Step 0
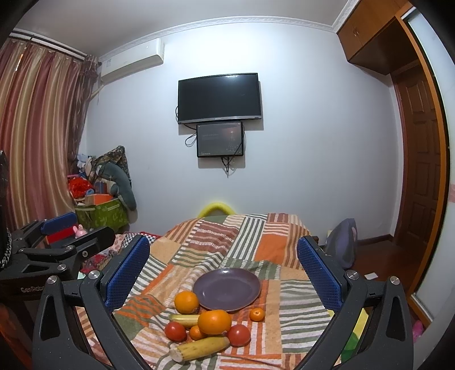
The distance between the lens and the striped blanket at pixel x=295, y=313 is 1 ft.
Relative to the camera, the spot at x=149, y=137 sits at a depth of 5 ft.
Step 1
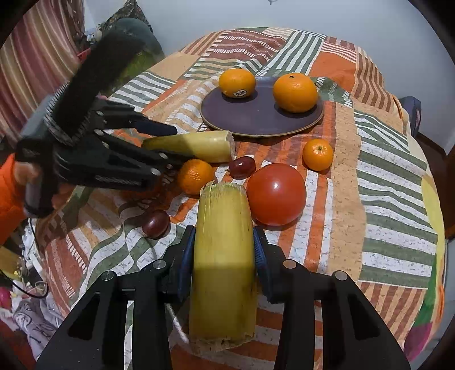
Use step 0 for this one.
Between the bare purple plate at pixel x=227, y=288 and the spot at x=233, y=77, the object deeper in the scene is the spot at x=233, y=77.
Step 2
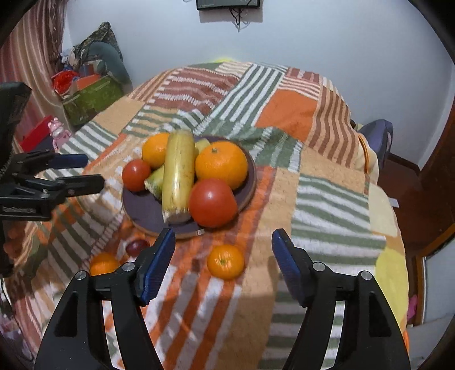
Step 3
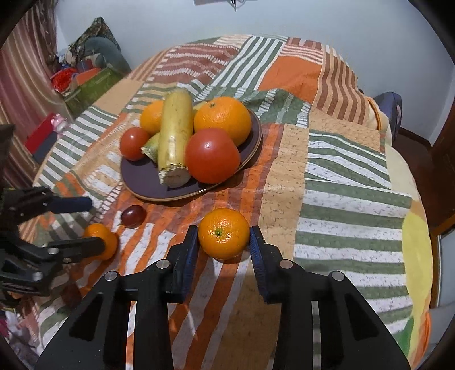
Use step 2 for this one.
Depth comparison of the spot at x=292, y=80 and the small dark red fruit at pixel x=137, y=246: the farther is the spot at x=292, y=80.
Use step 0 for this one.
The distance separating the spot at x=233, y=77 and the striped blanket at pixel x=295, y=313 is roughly 5 ft.
